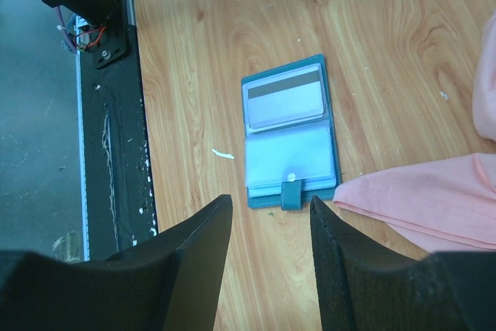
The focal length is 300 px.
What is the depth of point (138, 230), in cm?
38.4
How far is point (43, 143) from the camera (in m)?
0.493
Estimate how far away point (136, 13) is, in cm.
46.9
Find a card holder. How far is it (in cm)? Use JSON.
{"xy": [293, 172], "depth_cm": 30.2}
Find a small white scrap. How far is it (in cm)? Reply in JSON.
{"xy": [220, 154], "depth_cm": 35.8}
